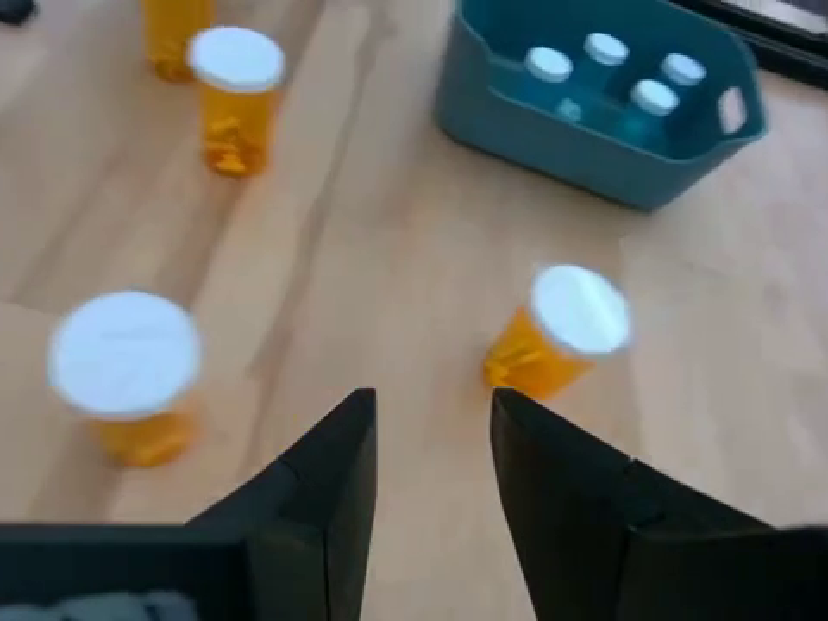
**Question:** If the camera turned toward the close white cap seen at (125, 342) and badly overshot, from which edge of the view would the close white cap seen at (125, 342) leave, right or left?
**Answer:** right

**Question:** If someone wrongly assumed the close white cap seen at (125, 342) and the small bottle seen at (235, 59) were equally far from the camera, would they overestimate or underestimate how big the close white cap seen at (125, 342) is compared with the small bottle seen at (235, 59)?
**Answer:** overestimate

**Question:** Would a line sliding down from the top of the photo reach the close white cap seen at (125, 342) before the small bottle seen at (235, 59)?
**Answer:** no

